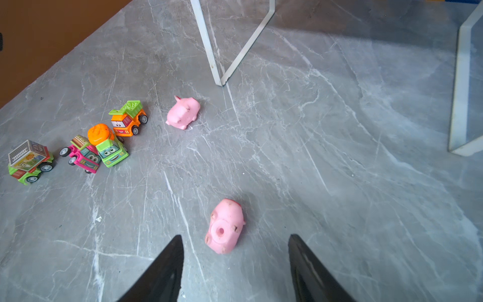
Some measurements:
the pink pig at (182, 114) span across (cm) = 3
measured distance the pink truck at (83, 153) to the pink pig at (182, 114) (cm) = 14
